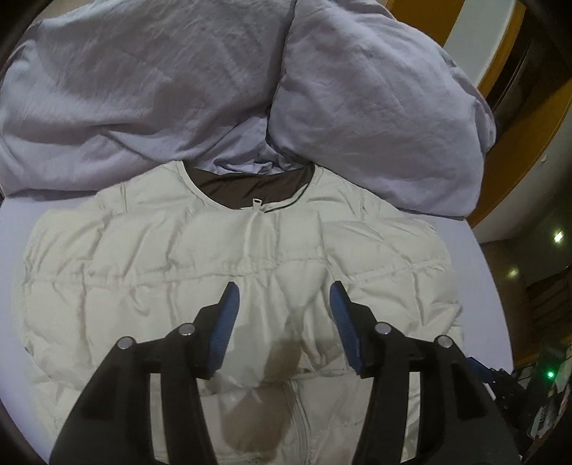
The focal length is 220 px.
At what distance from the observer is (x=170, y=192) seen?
24.8 centimetres

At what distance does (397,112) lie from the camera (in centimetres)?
25.3

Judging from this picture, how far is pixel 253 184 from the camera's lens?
0.301 metres

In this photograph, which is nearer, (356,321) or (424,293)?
(356,321)

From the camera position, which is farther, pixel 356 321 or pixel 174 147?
pixel 174 147

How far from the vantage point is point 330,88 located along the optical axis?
249mm

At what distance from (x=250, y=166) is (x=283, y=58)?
0.181 m

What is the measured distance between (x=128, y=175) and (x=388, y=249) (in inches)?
14.71

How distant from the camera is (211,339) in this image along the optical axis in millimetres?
77

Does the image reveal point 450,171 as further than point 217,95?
Yes

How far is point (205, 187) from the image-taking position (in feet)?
0.901

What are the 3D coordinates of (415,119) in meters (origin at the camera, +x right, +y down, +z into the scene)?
(0.196, -0.171, 0.257)

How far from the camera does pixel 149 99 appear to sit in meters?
0.203

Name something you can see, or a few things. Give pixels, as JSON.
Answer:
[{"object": "cream puffer jacket", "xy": [150, 265]}]

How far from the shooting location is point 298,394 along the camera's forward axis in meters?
0.153

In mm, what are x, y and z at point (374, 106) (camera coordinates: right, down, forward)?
(124, -176, 253)

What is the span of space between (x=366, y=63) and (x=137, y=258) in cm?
36.0

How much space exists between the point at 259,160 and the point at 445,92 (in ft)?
1.138
